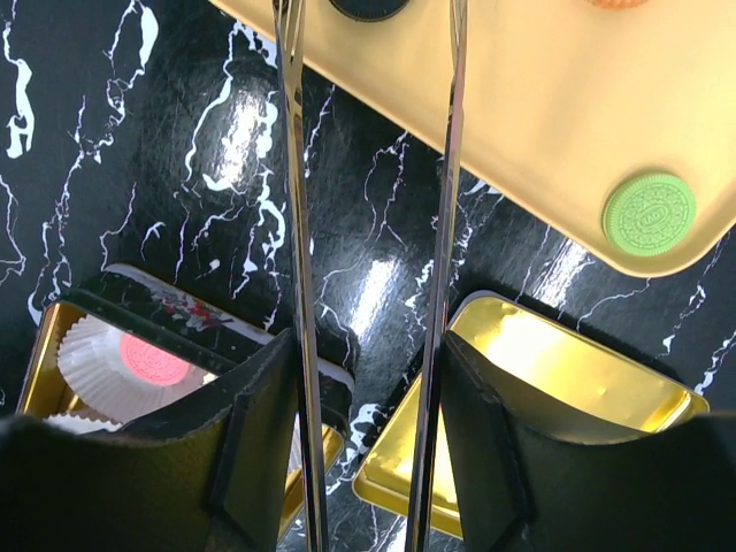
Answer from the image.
> Looking at this photo, what's the depth of the smooth tray near (552, 104)?
around 22.3 centimeters
> How far does the smooth tray near (552, 104) sit to either side of the jaws?
9.2 centimeters to the right
> How far is the green cookie near (650, 214) from my fingertips?
around 17.8 centimeters
